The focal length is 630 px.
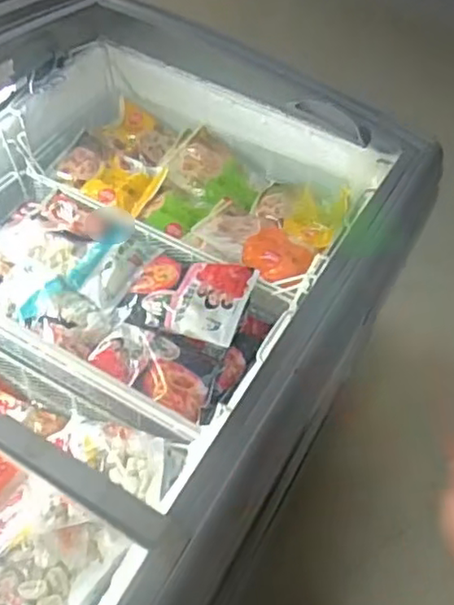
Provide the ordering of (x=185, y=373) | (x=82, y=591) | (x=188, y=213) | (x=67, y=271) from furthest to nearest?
1. (x=188, y=213)
2. (x=67, y=271)
3. (x=185, y=373)
4. (x=82, y=591)

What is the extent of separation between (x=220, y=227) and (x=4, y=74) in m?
0.462

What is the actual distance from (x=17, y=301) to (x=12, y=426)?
1.422 ft

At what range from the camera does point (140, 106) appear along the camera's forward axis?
1.378 meters

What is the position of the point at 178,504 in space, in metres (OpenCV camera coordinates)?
(-0.050, 0.210, 0.656)

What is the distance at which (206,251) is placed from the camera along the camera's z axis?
117.1 centimetres

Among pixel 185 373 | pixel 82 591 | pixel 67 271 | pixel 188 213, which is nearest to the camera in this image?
pixel 82 591

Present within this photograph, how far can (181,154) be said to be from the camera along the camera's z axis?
1293mm

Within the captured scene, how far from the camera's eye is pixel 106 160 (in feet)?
4.154

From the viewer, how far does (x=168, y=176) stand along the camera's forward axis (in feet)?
4.187

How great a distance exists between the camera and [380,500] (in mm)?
1831

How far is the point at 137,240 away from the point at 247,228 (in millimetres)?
209

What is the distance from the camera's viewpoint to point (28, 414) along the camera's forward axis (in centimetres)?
99.2

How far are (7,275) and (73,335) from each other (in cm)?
17.7

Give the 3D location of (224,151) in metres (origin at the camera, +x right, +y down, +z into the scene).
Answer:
(-0.004, -0.321, 1.344)

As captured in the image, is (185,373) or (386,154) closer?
(185,373)

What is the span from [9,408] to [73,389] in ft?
0.364

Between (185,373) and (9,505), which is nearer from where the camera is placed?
(9,505)

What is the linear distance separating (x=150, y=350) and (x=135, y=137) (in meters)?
0.554

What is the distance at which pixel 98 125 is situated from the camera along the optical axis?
1.361m

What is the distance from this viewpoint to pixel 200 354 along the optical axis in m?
1.038

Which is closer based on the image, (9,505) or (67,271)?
(9,505)

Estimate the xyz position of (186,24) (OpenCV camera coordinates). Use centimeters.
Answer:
(-7.7, -53.1, 120.6)
